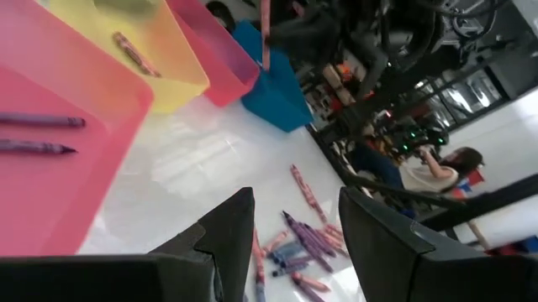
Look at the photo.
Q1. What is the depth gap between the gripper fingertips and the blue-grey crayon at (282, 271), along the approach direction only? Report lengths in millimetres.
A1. 200 mm

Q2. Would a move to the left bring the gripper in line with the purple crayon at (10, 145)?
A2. yes

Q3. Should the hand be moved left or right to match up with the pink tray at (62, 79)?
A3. left

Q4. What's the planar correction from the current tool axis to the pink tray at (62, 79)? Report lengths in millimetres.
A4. 209 mm left and 35 mm up

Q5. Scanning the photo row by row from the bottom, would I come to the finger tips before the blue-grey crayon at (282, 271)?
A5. no

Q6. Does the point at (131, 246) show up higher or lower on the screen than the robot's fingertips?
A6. lower

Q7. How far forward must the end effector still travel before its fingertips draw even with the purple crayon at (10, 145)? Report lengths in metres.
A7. 0.096 m

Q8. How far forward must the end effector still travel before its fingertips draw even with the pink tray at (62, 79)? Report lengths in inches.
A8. 6.6 in

